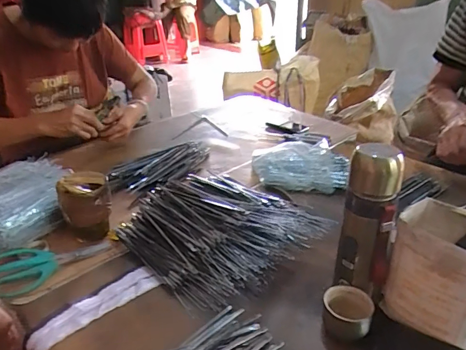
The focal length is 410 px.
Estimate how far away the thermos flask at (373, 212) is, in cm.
54.1
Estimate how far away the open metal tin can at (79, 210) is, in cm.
73.9
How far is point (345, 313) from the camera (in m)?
0.526
